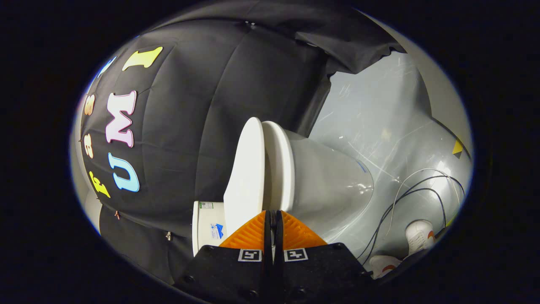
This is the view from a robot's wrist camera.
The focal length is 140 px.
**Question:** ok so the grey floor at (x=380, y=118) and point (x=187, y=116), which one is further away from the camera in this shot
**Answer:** point (x=187, y=116)

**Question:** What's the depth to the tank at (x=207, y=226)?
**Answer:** 43.4cm

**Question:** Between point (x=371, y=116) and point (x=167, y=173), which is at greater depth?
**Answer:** point (x=167, y=173)

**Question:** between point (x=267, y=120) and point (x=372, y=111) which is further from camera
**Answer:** point (x=267, y=120)

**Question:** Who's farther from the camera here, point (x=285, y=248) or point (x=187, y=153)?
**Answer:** point (x=187, y=153)

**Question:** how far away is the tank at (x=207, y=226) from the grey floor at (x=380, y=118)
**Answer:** 83.5cm

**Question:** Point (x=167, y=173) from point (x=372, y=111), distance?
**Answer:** 110.9cm

